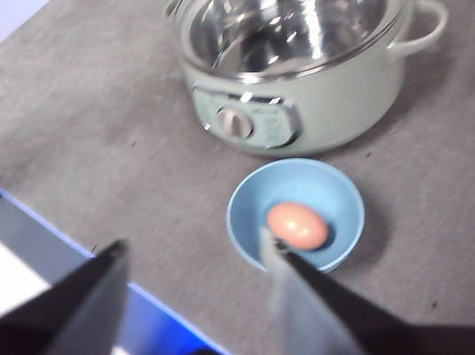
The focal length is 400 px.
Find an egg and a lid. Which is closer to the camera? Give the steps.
Egg: at (294, 223), depth: about 37.4 cm
Lid: at (259, 20), depth: about 51.2 cm
Depths: 37.4 < 51.2
Closer to the camera: egg
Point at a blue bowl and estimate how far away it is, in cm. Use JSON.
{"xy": [310, 184], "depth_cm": 40.4}
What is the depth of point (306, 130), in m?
0.40
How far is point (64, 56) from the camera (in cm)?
73.6
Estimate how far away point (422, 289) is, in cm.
34.7
